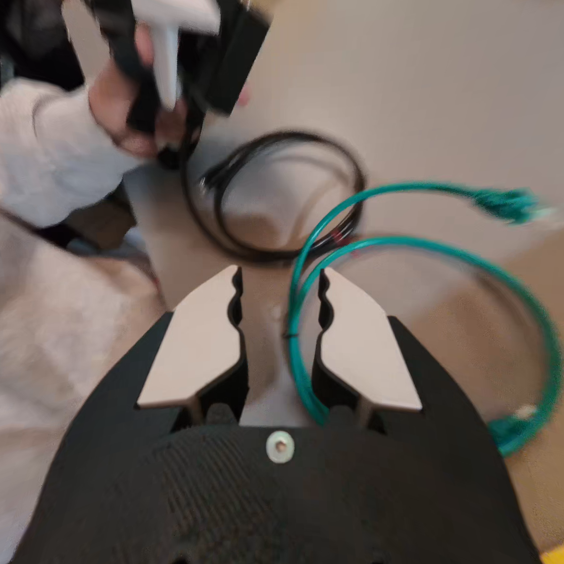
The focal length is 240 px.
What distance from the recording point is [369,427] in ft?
0.218

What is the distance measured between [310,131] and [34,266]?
0.317 meters

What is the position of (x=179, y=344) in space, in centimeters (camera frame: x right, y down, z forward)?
(-3.4, 2.1, 7.9)

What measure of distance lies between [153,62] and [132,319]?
0.213m

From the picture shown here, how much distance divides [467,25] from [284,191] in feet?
0.761

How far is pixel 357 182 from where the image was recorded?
0.211 metres

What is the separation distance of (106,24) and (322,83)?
0.188m

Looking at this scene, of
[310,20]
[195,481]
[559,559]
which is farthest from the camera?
[310,20]

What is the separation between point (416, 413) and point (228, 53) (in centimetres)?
19.4

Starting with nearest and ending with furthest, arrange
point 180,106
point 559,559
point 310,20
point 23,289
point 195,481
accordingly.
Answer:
point 195,481 < point 559,559 < point 180,106 < point 23,289 < point 310,20

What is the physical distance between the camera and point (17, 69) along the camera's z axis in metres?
0.716

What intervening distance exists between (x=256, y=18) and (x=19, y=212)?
321 mm

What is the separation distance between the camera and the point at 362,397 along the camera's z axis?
6.4 centimetres

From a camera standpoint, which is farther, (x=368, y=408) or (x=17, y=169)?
(x=17, y=169)

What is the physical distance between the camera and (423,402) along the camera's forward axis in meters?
0.064

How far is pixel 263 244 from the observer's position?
224mm

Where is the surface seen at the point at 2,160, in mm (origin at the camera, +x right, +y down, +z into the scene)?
(-271, -118, 232)

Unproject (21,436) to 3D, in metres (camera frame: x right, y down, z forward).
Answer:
(-0.181, 0.108, 0.166)

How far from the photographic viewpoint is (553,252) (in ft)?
0.547

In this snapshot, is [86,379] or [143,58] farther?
[86,379]

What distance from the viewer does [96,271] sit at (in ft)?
0.903

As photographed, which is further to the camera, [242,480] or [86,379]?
[86,379]

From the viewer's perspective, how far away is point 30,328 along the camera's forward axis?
8.39 inches
